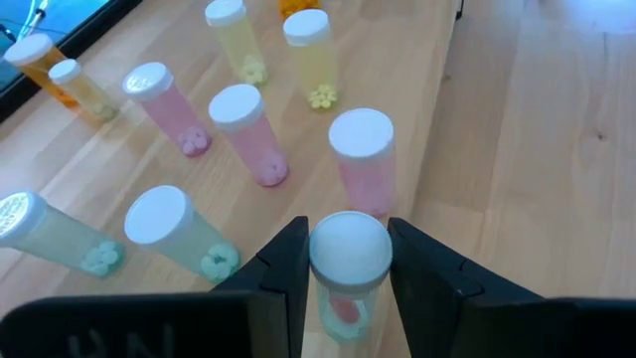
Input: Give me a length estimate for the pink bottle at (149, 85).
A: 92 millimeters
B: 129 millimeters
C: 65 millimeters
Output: C: 65 millimeters
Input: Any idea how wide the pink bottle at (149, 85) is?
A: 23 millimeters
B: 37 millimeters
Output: A: 23 millimeters
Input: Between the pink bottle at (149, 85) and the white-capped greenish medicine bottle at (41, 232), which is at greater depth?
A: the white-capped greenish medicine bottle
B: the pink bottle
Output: B: the pink bottle
